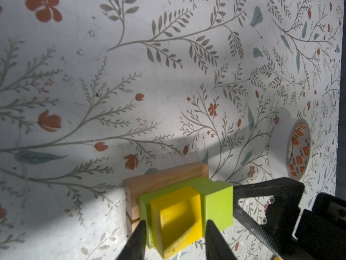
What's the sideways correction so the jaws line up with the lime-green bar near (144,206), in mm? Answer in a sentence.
The lateral shift required before the jaws line up with the lime-green bar near (144,206) is 19 mm left.

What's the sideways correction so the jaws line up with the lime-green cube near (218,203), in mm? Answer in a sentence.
The lateral shift required before the jaws line up with the lime-green cube near (218,203) is 32 mm right.

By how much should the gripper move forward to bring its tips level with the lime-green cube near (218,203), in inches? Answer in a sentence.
Counting only the direction the gripper points, the lime-green cube near (218,203) is ahead of the jaw tips by 0.8 in.

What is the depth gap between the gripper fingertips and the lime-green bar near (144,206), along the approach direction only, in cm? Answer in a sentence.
For the fingertips to be even with the lime-green bar near (144,206), the arm must advance 1.2 cm.

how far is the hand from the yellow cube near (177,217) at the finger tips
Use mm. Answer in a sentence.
The straight-line distance between the gripper tips and the yellow cube near (177,217) is 8 mm.

